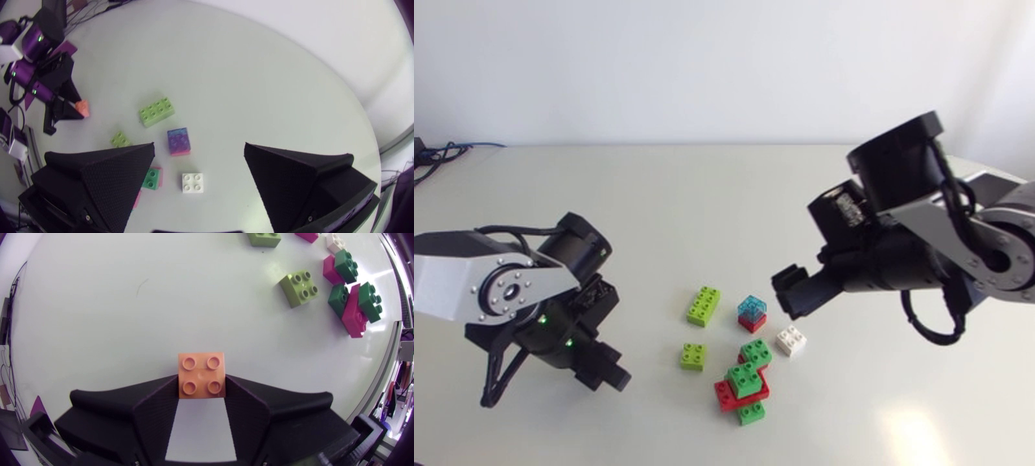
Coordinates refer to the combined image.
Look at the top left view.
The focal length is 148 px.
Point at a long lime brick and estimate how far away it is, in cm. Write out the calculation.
Location: (155, 111)
Edge pixels: (140, 120), (171, 104)
Size in the image = sqrt((171 - 140)^2 + (120 - 104)^2) = 35 px
True size: about 6.4 cm
Distance from the camera = focal length * true size / size in the image = 148 * 6.4 / 35 = 27.1 cm
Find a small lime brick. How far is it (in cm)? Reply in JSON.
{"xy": [119, 138], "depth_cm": 22.9}
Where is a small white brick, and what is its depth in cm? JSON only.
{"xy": [194, 183], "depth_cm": 20.3}
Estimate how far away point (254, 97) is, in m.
0.316
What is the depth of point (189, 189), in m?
0.195
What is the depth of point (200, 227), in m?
0.181
